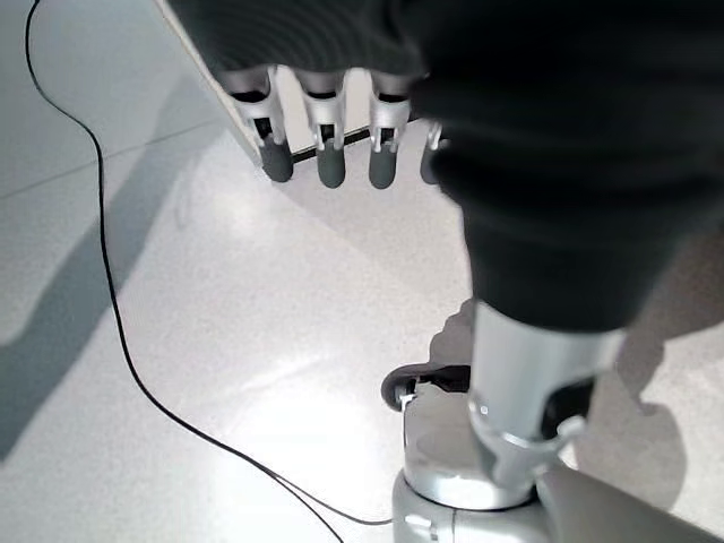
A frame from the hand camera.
[INFO] camera-to-spot at pixel [439, 203] distance: 59.8cm
[INFO] depth to the spot at pixel [413, 282]: 57.2cm
[INFO] range the spot at pixel [127, 112] to the spot at pixel [76, 270]: 34.2cm
[INFO] less depth (the spot at pixel [127, 112] vs the spot at pixel [396, 436]): the spot at pixel [396, 436]
[INFO] the spot at pixel [197, 303] camera distance: 61.0cm
[INFO] distance from camera to the spot at pixel [76, 270]: 65.3cm
[INFO] lens-to-spot at pixel [17, 496] distance: 57.1cm
